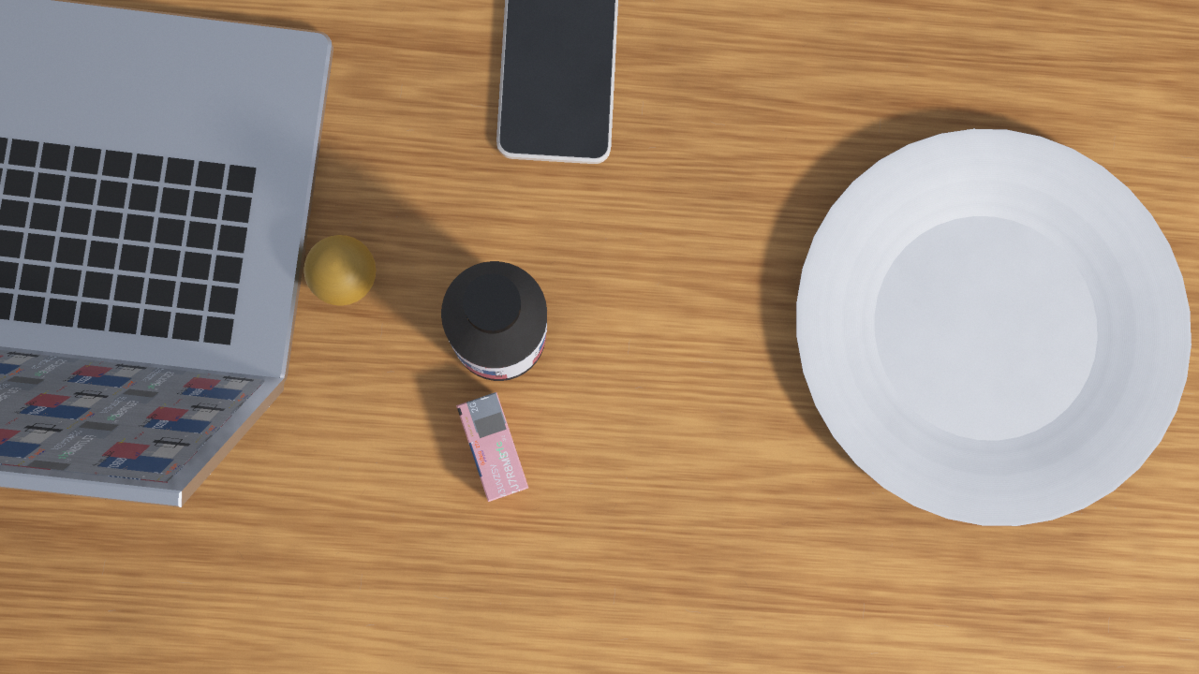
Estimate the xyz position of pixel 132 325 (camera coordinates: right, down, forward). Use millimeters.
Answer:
(-283, -7, 785)

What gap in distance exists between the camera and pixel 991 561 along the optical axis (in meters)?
0.81

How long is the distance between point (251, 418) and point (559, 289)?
0.21 m

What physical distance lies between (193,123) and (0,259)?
0.465ft

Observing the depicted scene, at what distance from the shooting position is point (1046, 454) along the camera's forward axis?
80.6cm

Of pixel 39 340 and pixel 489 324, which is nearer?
pixel 489 324

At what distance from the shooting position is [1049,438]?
81.0 centimetres

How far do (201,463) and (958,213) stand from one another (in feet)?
1.60

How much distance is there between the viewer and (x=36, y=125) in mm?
797

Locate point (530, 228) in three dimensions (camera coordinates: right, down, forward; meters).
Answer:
(-0.043, -0.068, 0.817)

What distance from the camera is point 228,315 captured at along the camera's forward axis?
789 mm

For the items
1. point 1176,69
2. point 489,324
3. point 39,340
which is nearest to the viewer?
point 489,324

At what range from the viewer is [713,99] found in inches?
32.79

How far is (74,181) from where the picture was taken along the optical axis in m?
0.79

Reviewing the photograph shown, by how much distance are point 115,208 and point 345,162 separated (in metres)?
0.14

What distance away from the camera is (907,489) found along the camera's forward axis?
790 mm

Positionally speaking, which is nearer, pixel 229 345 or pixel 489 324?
pixel 489 324
